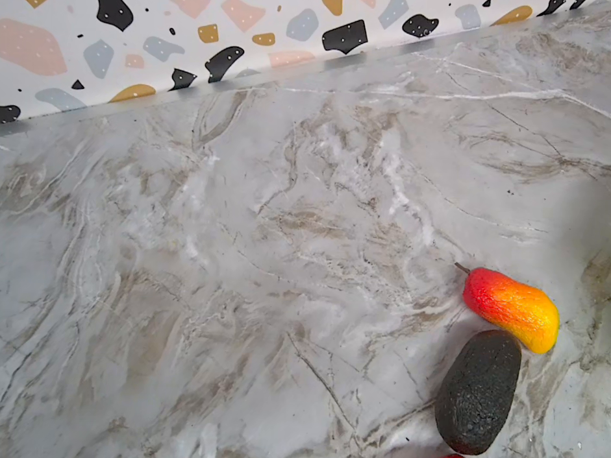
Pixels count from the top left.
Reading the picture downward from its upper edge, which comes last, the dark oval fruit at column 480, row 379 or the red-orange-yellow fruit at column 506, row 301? The dark oval fruit.
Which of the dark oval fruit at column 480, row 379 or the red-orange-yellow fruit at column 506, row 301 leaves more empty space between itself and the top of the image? The dark oval fruit.
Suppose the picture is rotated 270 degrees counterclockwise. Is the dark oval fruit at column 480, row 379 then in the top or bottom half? Bottom.
